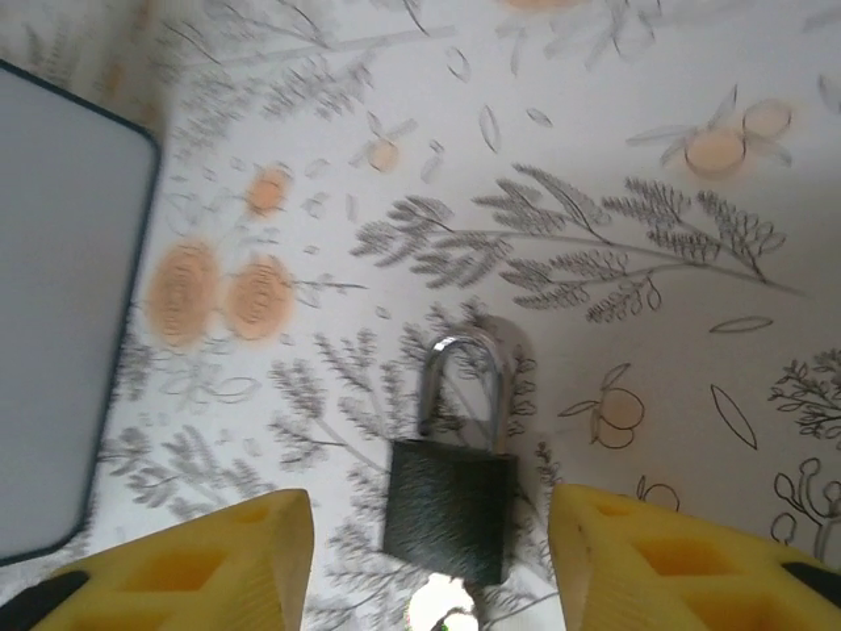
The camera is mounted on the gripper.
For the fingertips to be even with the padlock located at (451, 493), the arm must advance 0.8 inches.
